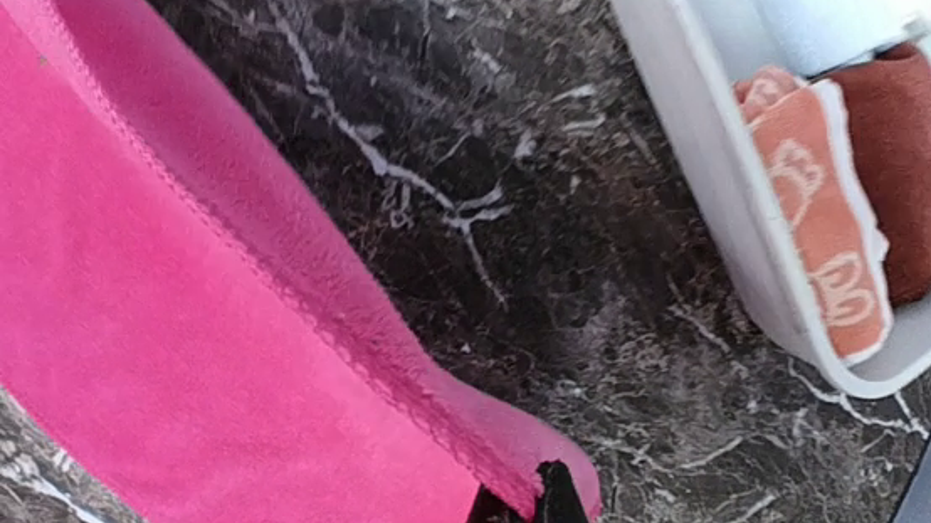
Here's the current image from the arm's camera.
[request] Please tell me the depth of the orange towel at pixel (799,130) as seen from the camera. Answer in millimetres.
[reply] Looking through the camera, the orange towel at pixel (799,130) is about 234 mm away.
